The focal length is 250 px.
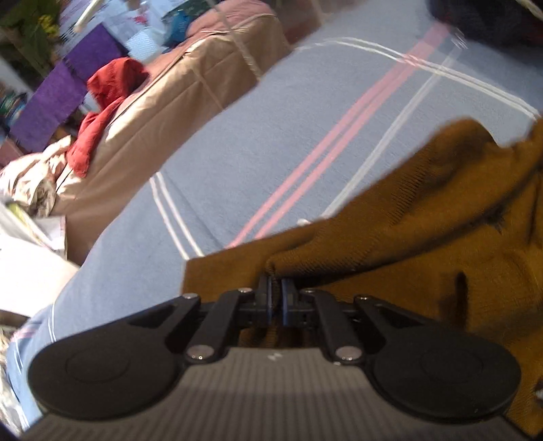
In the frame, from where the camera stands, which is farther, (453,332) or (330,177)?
(330,177)

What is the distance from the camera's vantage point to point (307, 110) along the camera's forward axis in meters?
0.286

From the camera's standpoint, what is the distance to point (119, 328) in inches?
2.58

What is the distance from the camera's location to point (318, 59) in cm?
33.3

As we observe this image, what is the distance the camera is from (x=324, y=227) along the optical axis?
6.51 inches

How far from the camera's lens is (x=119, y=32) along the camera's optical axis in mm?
1756

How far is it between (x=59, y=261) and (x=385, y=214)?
1025 mm

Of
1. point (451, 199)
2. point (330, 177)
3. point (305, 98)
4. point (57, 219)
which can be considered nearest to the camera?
point (451, 199)

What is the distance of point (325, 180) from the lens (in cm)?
22.7

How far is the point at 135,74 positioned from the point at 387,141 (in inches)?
37.69

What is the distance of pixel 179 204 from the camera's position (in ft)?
0.978

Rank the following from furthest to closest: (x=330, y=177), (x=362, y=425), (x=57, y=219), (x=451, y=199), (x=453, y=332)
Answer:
1. (x=57, y=219)
2. (x=330, y=177)
3. (x=451, y=199)
4. (x=453, y=332)
5. (x=362, y=425)

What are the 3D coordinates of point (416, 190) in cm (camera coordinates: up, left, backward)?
(1.8, -10.0, -15.4)

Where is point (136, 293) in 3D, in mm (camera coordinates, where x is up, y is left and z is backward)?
(-88, 155, -258)

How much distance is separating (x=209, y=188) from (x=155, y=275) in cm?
11.7

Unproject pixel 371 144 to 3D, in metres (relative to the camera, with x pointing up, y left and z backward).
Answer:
(0.069, -0.097, -0.225)

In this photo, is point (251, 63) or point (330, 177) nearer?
point (330, 177)

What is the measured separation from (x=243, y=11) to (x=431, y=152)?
3.290 feet

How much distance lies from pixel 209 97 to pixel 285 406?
959mm

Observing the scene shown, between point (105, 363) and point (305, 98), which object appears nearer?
point (105, 363)

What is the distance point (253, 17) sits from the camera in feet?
2.527

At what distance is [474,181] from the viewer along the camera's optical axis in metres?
0.139

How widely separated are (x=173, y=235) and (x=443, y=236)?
0.261 meters
